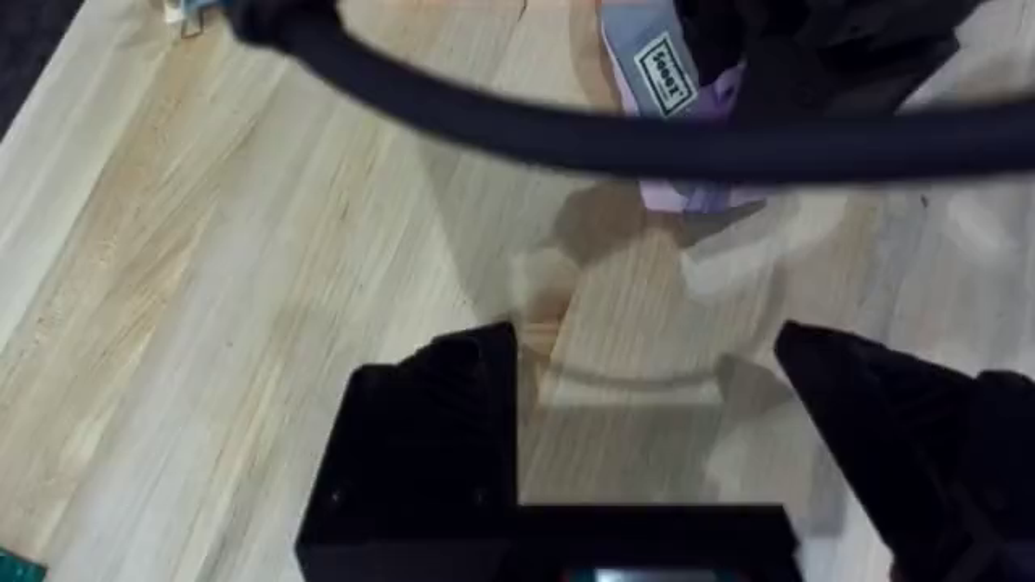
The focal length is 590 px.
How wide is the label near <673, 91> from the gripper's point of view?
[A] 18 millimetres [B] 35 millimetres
[A] 18 millimetres

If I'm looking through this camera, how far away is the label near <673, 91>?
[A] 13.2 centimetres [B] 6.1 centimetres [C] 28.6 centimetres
[C] 28.6 centimetres

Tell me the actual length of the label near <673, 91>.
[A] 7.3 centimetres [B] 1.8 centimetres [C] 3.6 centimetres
[C] 3.6 centimetres

